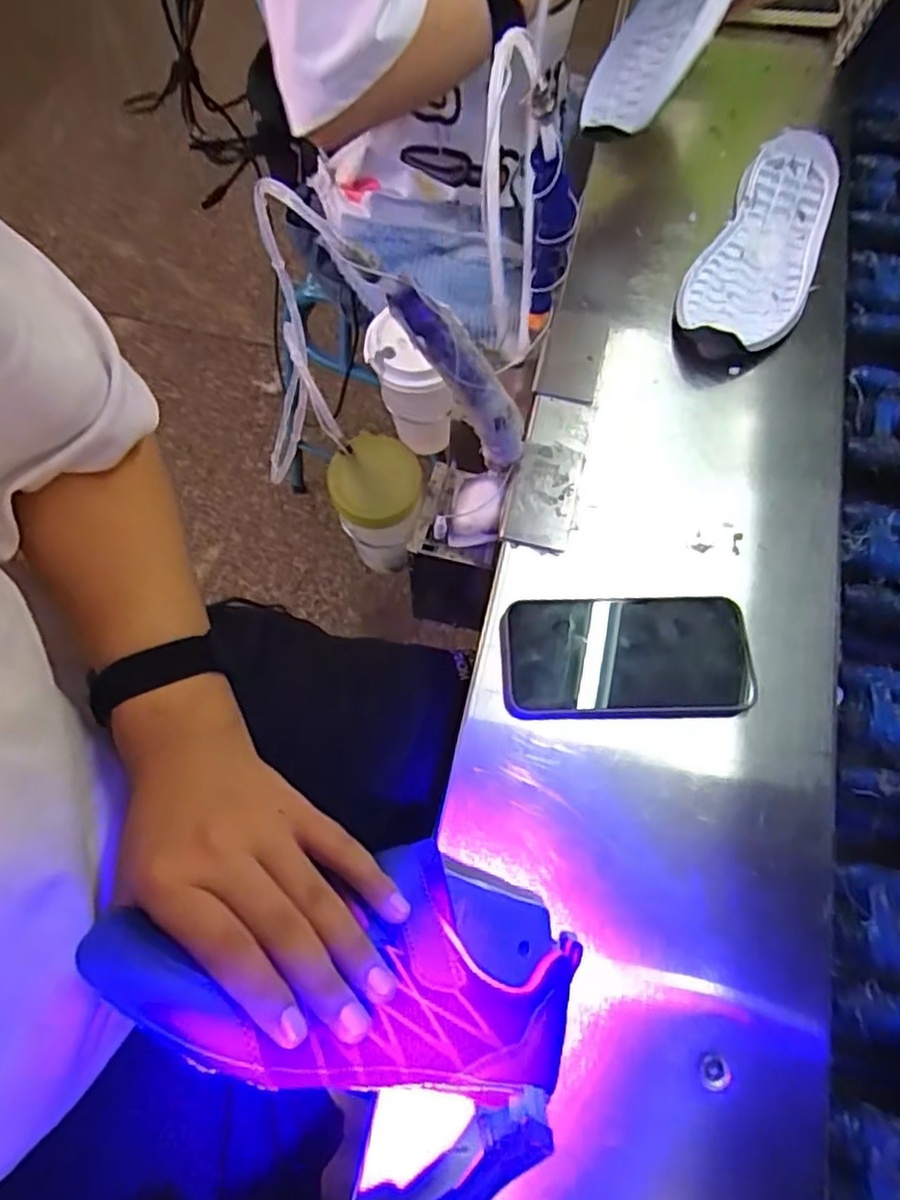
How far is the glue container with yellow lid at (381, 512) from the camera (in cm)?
59.2
